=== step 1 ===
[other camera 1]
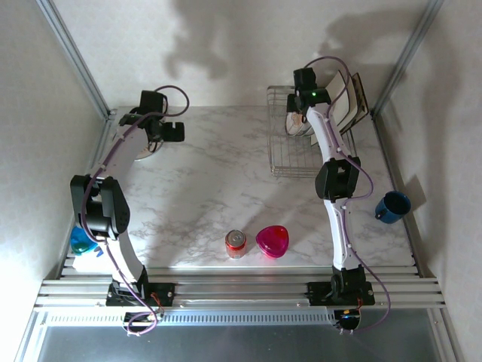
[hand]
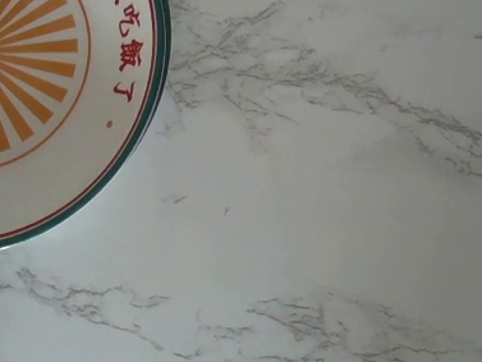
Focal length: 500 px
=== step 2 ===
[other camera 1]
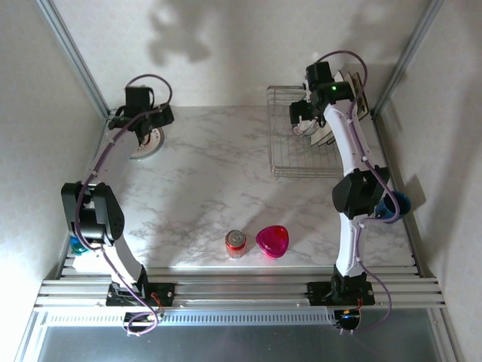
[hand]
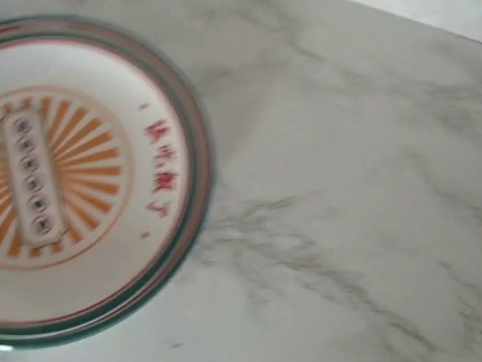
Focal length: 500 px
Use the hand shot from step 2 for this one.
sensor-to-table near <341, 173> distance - 34.3 cm
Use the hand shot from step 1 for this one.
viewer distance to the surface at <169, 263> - 25.9 cm
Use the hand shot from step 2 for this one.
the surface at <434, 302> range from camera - 32.6 cm
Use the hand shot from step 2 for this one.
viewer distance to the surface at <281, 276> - 31.7 cm
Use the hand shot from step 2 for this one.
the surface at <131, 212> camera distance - 30.1 cm
